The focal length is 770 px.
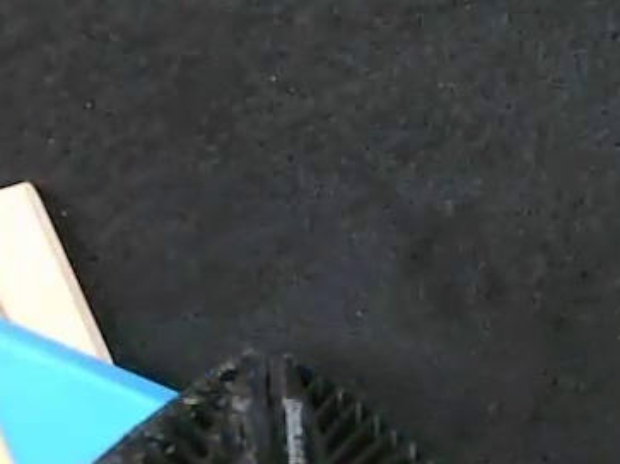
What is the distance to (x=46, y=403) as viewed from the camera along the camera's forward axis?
0.410 feet

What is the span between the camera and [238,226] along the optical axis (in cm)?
13.1

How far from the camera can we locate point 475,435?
0.489 ft

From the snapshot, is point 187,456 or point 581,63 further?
point 581,63

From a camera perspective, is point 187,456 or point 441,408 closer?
point 187,456

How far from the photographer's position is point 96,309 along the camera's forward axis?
0.425 feet

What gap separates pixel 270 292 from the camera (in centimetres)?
13.5

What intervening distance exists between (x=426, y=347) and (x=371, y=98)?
4.7 cm

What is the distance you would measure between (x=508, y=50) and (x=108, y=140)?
2.71 inches

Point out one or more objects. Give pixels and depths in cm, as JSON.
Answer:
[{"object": "blue triangle", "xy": [52, 398], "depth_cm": 12.5}]

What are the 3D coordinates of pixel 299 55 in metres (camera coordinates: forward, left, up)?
(0.128, 0.002, 0.029)

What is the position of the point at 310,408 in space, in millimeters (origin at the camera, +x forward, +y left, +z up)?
(114, 0, -26)

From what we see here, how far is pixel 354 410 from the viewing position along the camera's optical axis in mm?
112

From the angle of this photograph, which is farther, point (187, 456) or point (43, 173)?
point (43, 173)

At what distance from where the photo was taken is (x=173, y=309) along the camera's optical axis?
0.132 m

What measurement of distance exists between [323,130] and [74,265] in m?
0.046

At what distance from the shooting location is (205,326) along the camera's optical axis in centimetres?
13.4

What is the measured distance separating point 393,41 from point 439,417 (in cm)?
7.0
